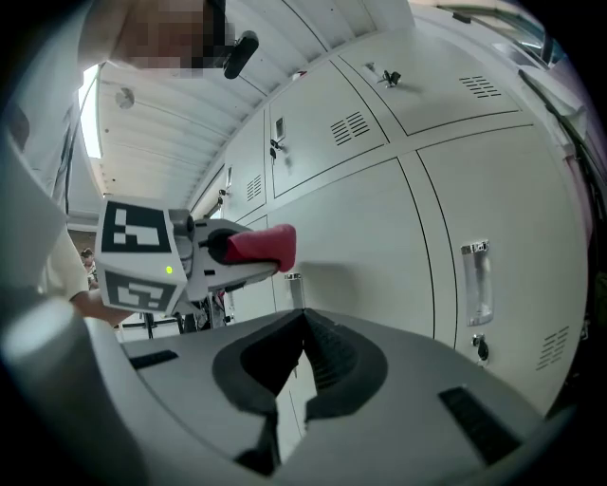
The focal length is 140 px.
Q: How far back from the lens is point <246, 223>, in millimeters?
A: 392
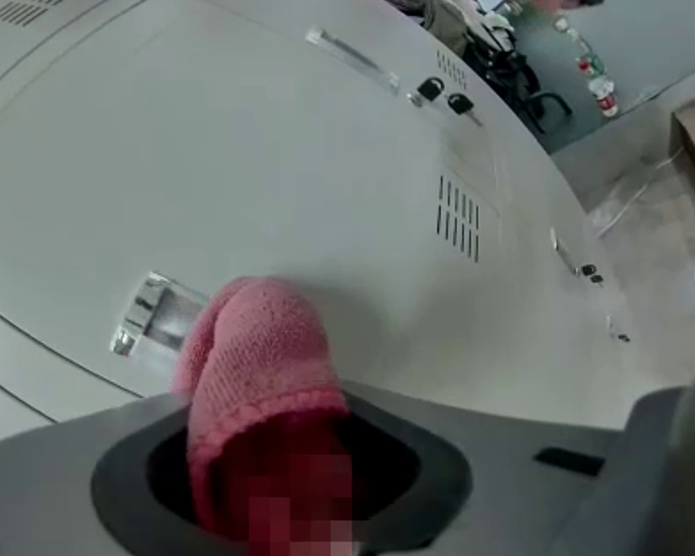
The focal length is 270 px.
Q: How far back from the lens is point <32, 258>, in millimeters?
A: 69
